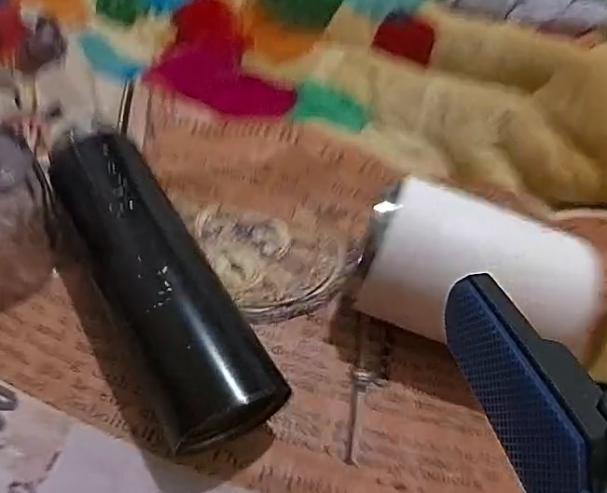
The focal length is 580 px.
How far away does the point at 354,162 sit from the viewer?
55.8cm

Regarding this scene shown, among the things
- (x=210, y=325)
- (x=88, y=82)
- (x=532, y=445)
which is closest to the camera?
(x=532, y=445)

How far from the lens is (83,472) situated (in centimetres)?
26.7

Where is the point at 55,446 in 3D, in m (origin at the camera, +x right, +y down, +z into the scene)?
(-0.122, 0.111, 0.271)

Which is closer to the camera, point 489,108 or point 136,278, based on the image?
point 136,278

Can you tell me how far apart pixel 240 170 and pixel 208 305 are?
10.74 inches

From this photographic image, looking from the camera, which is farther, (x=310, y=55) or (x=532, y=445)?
(x=310, y=55)

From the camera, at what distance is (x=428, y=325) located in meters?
0.323

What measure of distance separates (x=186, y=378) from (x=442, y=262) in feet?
0.463

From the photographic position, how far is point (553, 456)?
3.29 inches

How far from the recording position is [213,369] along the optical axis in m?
0.254

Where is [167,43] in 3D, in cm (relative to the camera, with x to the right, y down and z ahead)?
(-17.3, -25.9, 69.3)

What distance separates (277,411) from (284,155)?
0.999 feet

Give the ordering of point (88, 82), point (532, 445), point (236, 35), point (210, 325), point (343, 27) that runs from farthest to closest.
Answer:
point (343, 27)
point (236, 35)
point (88, 82)
point (210, 325)
point (532, 445)

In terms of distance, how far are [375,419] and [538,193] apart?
1.291 ft

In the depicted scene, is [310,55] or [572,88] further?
[310,55]

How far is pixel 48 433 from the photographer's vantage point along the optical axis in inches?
10.78

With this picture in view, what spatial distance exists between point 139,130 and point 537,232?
396 mm

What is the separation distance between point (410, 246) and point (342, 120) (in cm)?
35.0

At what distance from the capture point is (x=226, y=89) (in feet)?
2.020

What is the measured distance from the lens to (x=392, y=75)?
67.0 centimetres

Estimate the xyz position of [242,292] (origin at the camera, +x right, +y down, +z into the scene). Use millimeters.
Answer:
(-36, 28, 354)

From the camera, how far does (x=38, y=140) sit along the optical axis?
1.578ft
